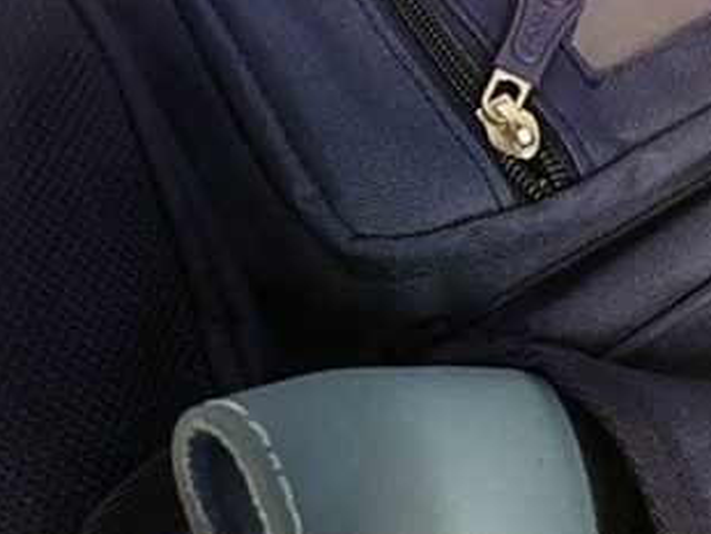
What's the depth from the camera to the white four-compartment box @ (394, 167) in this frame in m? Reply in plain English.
There isn't a white four-compartment box in this view.
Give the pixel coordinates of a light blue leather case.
(484, 491)
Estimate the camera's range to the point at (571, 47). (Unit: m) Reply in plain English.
Depth: 0.144 meters.
